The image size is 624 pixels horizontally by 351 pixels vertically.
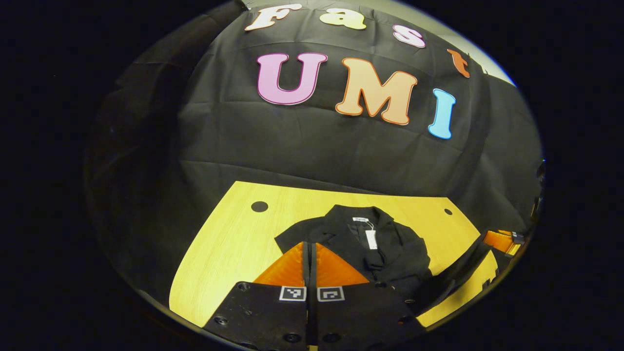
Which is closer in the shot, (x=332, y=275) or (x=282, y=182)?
(x=332, y=275)

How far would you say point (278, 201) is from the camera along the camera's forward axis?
48.6 cm

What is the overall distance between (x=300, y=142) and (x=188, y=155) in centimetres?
60.5

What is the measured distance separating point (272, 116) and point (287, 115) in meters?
0.064

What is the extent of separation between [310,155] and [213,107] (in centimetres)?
53.8

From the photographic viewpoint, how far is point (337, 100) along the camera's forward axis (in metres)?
0.526

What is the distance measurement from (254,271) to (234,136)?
61.2cm

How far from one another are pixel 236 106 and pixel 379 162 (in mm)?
699

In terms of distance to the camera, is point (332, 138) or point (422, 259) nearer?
point (422, 259)

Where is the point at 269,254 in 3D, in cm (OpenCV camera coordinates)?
(-9.5, 19.5, 29.8)

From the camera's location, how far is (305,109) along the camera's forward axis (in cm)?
55.5

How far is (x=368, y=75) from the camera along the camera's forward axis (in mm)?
451

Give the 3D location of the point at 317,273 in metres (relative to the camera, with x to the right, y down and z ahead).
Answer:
(0.004, 0.075, 0.088)

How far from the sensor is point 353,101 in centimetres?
51.8

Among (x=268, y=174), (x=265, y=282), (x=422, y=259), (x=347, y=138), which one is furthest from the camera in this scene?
(x=268, y=174)

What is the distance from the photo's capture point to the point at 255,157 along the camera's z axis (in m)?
0.659

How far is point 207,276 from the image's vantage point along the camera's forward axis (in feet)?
0.654

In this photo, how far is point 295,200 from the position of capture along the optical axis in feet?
1.645

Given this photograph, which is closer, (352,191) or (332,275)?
(332,275)

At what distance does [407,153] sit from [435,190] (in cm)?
29.7

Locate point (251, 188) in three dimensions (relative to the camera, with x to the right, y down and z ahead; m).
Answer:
(-0.216, 0.044, 0.526)

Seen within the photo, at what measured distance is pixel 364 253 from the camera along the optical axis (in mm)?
305

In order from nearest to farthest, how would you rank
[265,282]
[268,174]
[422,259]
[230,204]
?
1. [265,282]
2. [422,259]
3. [230,204]
4. [268,174]
